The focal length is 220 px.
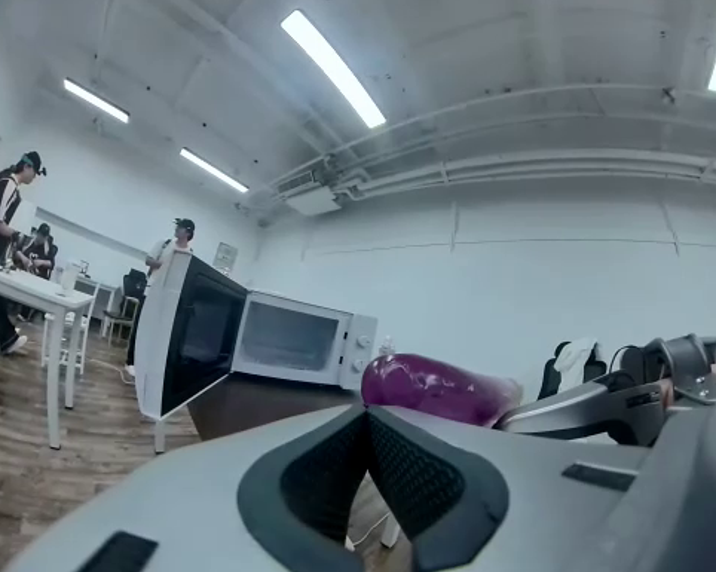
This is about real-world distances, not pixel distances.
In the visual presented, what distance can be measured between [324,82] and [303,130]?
706 millimetres

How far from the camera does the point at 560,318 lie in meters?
1.549

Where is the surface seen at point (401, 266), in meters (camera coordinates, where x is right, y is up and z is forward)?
(0.534, 0.238, 2.693)

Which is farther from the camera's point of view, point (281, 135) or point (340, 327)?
point (281, 135)

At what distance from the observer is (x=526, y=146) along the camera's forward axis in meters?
1.956

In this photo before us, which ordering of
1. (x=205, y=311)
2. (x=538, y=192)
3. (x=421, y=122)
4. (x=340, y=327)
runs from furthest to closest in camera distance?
(x=421, y=122)
(x=538, y=192)
(x=340, y=327)
(x=205, y=311)

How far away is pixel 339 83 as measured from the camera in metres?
1.476

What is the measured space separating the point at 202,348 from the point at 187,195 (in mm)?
4697

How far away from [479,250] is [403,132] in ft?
5.797

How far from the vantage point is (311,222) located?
4.110 metres

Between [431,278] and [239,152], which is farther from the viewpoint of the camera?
[239,152]

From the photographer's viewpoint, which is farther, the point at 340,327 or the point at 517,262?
the point at 517,262

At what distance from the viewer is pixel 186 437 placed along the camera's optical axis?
24.8 cm

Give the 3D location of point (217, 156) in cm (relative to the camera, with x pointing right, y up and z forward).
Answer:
(-247.4, 225.6, 329.5)

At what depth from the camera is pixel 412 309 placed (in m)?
2.432

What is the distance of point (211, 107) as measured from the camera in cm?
239.2

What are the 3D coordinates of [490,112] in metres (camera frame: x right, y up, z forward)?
(1.467, 1.981, 1.913)

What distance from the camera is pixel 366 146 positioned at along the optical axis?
2838mm

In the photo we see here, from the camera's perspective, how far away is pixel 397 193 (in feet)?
10.291

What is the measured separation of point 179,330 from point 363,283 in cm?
268.8

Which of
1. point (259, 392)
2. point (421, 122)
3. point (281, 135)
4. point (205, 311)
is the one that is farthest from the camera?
point (281, 135)

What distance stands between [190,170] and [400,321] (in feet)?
14.594

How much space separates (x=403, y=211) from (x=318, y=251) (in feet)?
5.029
